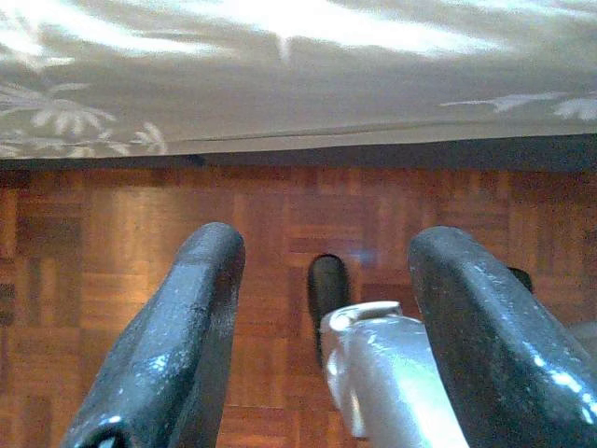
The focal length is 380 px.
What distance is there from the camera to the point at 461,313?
0.074 meters

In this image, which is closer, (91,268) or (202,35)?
(202,35)

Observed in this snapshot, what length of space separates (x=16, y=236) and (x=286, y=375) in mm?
557

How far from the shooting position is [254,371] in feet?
2.229

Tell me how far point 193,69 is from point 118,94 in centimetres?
8.7

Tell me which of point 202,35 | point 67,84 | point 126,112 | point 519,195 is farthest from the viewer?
point 519,195

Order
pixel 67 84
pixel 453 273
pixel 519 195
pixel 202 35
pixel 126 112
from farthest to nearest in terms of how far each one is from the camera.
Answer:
pixel 519 195
pixel 126 112
pixel 67 84
pixel 202 35
pixel 453 273

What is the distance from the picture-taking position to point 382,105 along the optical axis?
0.330m

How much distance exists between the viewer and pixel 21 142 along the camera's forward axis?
0.443 metres

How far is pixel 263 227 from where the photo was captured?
0.678 metres

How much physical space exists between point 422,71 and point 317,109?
0.097 m

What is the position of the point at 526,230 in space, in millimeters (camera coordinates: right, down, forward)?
(409, 19, 666)

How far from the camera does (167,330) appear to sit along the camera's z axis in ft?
0.196

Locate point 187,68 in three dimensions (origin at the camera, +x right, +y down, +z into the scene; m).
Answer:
(-0.084, -0.117, 0.294)

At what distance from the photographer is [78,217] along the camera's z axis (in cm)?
69.4

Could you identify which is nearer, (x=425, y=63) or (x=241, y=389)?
(x=425, y=63)

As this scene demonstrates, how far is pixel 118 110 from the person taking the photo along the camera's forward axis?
36.6cm

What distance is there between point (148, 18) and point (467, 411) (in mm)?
300

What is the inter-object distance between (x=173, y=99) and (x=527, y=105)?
12.21 inches

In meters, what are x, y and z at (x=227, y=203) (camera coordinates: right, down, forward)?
(-0.123, -0.030, 0.681)

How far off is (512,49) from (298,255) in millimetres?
476

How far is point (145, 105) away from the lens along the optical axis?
354 mm

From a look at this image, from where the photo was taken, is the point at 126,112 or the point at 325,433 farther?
the point at 325,433
